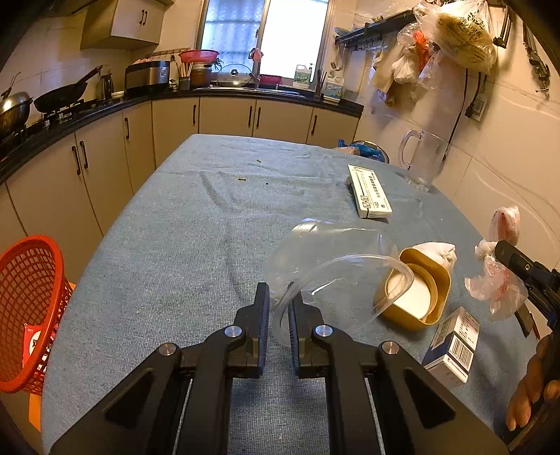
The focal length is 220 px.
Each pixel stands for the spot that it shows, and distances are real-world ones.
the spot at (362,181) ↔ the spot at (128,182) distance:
127 centimetres
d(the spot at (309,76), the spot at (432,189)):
162 centimetres
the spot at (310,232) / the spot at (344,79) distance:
190 centimetres
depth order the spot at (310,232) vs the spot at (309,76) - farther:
The spot at (309,76)
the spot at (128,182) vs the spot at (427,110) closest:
The spot at (427,110)
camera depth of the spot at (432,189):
49 centimetres
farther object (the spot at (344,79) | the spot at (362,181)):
The spot at (344,79)
